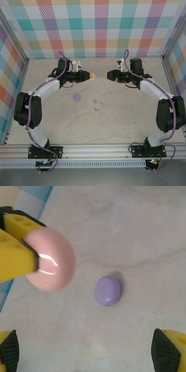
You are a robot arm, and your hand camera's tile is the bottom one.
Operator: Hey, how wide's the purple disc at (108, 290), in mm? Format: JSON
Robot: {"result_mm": 47}
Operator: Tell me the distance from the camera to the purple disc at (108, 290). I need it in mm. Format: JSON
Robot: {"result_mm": 355}
